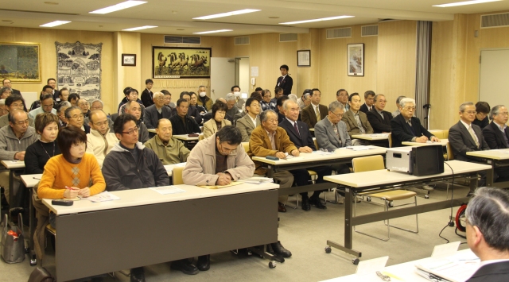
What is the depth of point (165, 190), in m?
4.56
